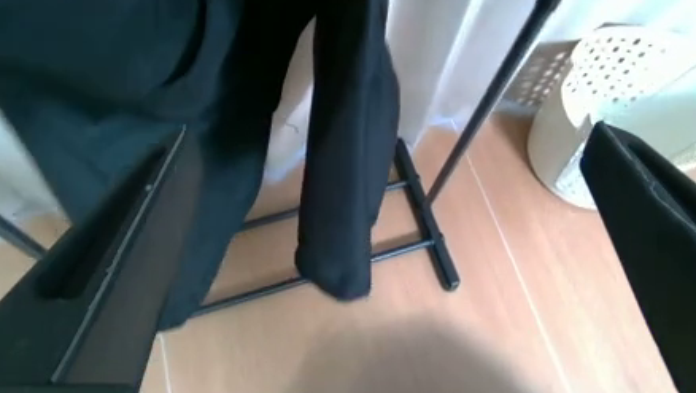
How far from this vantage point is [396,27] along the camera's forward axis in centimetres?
98.8

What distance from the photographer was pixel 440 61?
3.473 ft

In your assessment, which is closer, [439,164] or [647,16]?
[647,16]

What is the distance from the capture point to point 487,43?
1.138m

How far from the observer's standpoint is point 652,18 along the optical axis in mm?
1189

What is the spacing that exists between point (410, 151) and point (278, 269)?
1.582 feet

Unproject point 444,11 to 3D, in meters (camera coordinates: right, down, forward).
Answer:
(0.176, -0.339, 0.926)

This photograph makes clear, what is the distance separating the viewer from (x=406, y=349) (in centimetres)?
122.9

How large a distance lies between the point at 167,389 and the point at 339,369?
1.238 feet

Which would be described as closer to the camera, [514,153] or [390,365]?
[390,365]

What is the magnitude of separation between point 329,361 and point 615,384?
2.228 ft

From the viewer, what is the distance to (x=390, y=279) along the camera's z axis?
4.237ft

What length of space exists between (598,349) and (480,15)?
84.5 centimetres

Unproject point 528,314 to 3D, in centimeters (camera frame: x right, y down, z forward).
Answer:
(44.5, 29.0, 128.3)

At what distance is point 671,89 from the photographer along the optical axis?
133.2 centimetres

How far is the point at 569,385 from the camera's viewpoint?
48.11 inches

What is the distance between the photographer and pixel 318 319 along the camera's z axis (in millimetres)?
1242

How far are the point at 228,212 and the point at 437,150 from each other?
38.25 inches

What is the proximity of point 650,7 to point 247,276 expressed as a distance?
1.137 m

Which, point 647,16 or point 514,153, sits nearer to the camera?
point 647,16

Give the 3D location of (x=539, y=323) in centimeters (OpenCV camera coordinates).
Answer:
(47.0, 31.1, 127.6)
